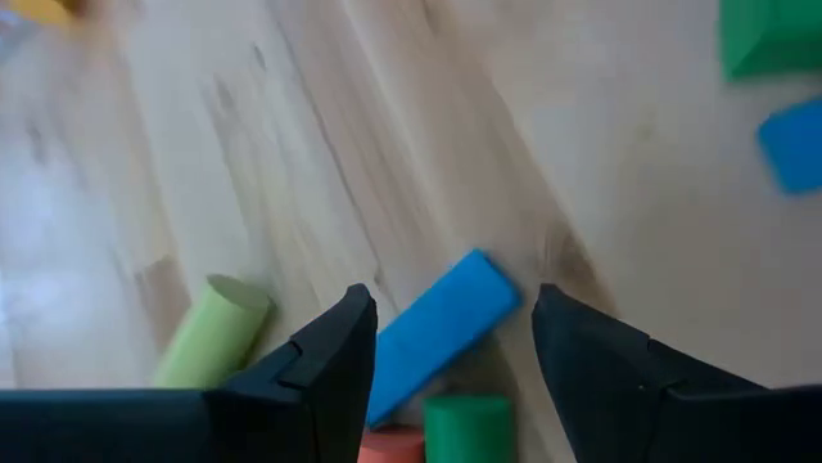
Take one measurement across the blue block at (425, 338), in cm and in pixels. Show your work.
Actual size ≈ 2.6 cm
Endpoints: (402, 311), (449, 364)
Size in the image = √((449 - 402)² + (364 - 311)²) = 71 px
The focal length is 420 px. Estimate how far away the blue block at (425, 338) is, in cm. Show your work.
Depth = focal length · actual size / size in the image = 420 · 2.6 / 71 = 15.4 cm
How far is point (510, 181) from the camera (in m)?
0.164
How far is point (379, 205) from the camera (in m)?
0.180
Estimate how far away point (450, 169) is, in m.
0.172
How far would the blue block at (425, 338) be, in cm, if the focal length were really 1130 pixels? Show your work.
Depth = focal length · actual size / size in the image = 1130 · 2.6 / 71 = 41.4 cm
